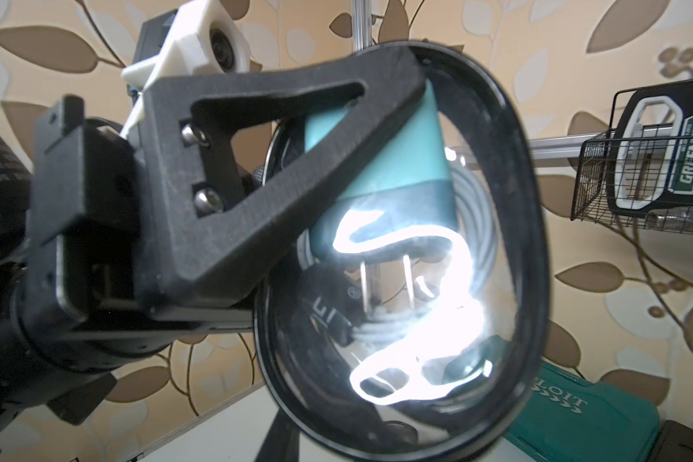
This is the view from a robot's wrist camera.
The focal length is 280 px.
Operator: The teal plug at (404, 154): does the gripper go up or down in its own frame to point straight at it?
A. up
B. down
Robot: A
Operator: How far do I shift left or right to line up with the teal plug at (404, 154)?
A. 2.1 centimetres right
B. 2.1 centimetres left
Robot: A
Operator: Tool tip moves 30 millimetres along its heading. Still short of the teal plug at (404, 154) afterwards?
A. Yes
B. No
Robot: B
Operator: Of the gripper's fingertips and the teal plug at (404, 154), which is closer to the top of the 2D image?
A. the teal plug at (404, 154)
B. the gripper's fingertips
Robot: A
